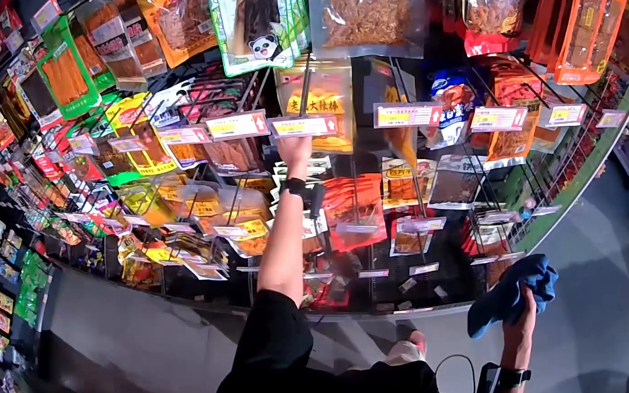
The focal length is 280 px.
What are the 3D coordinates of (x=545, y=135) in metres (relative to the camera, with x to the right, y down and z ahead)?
(0.675, -0.161, 0.595)

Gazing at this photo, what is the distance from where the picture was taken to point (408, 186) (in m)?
0.874

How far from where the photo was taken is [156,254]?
1.181 metres

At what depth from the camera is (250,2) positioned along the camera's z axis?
34.6 centimetres

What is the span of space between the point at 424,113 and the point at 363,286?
3.868 feet

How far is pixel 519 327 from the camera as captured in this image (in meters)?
0.373

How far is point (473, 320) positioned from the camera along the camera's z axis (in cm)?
49.2

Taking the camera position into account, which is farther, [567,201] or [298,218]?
[567,201]

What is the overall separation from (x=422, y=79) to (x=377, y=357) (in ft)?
4.619

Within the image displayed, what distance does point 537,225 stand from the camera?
0.811 meters

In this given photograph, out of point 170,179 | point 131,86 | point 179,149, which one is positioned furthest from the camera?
point 170,179

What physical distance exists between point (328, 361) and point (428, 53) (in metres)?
1.665

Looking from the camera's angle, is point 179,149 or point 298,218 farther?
point 179,149

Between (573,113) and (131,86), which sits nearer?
(573,113)

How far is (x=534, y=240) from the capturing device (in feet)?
2.753

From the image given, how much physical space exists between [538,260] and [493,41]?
41.9cm

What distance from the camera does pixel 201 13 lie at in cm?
45.1

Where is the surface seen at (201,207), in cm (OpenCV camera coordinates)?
(-37.6, 4.2, 87.5)

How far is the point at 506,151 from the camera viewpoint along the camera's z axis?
0.541 m

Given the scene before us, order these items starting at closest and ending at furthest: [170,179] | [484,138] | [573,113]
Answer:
1. [573,113]
2. [484,138]
3. [170,179]

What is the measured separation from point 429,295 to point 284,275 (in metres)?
1.212

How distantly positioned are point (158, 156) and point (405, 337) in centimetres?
154.4

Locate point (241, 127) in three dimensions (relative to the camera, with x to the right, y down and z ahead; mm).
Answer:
(-111, -101, 401)
